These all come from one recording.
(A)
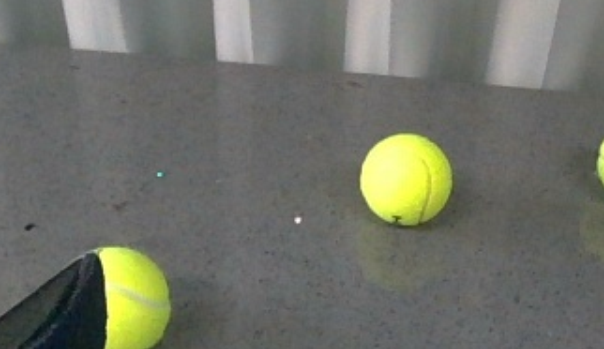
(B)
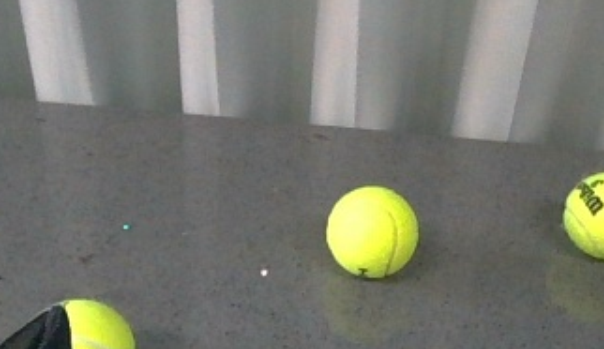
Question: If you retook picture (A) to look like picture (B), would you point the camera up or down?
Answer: up

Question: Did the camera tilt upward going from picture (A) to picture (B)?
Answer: yes

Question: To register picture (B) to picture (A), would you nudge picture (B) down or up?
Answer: up

